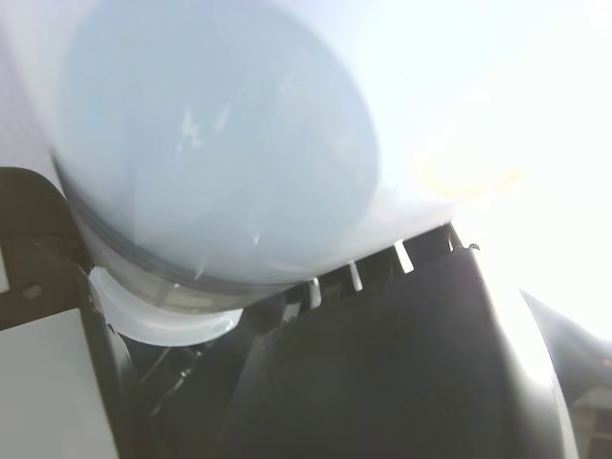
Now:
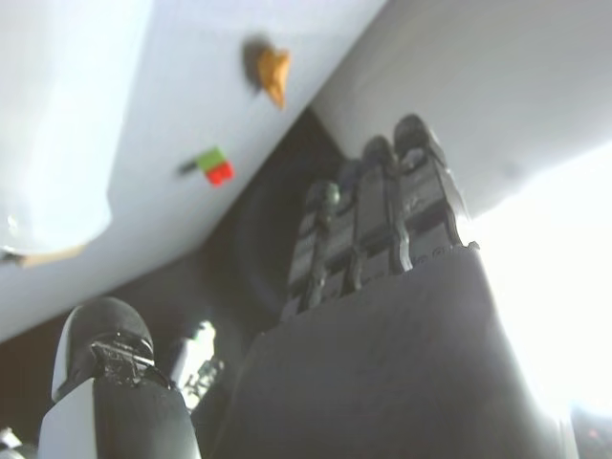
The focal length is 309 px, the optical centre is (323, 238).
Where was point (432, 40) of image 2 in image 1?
out of view
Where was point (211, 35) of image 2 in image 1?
out of view
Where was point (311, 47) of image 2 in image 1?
out of view
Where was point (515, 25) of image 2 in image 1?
out of view
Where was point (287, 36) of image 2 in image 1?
out of view
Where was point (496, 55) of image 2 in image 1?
out of view
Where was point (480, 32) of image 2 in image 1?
out of view
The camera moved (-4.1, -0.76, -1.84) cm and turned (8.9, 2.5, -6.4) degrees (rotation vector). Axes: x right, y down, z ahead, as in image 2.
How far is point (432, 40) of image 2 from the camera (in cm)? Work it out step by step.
In image 1: out of view, so can't triangulate
Depth by eye ≈ 39.4 cm
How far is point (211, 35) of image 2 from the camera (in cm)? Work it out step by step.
In image 1: out of view, so can't triangulate
Depth by eye ≈ 21.4 cm
